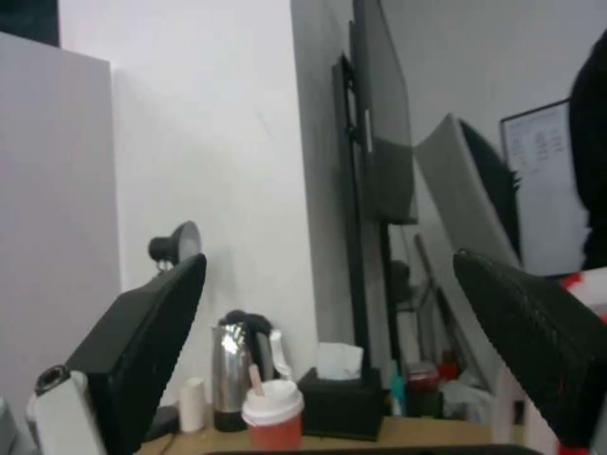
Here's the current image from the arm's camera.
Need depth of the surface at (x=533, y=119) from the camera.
2.34 meters.
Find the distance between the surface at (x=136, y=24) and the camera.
1.22 meters.
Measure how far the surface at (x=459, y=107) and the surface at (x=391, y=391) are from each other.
2.26 meters.
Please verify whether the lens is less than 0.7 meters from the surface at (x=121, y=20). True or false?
False.
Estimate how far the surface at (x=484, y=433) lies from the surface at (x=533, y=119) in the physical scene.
2.35 meters.
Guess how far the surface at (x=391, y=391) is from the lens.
1.08 meters.
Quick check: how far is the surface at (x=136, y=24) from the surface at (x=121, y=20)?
0.10 meters.
